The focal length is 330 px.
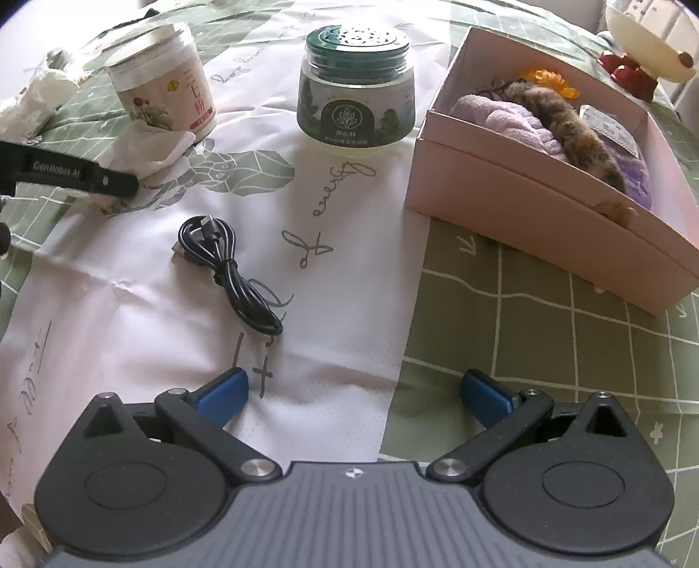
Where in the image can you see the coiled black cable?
(223, 261)

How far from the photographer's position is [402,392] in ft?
0.458

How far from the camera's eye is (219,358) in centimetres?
14.4

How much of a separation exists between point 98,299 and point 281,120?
188 millimetres

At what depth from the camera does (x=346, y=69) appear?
154 mm

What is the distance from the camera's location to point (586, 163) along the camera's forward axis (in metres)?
0.135

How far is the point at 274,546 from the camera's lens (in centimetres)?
3.6

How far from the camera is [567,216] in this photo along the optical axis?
137 millimetres

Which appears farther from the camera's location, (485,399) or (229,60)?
(229,60)

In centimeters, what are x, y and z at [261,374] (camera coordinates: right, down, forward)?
(-4.3, 3.7, 14.2)

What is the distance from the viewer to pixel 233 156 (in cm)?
21.1

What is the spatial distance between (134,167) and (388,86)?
7.57 inches

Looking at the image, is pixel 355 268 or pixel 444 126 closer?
pixel 444 126

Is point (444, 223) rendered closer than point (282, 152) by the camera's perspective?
Yes

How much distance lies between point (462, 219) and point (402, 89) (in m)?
0.090

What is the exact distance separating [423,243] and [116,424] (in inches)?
6.40

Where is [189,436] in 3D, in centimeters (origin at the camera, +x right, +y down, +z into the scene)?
(-3.9, 3.3, 6.4)

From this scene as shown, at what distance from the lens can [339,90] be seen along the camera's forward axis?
0.535 ft
